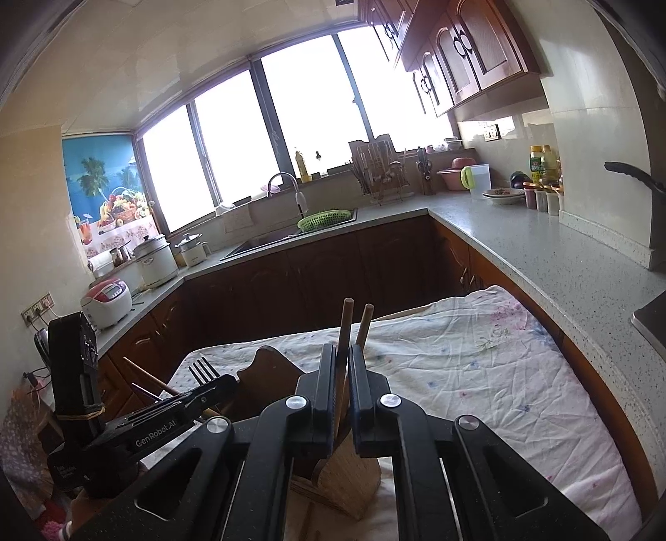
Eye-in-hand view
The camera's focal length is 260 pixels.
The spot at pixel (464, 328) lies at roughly 37.7 centimeters from the camera.
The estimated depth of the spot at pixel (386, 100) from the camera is 138.7 centimeters.
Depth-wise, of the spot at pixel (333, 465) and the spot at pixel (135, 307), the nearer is the spot at pixel (333, 465).
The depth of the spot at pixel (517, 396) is 23.2 centimeters.
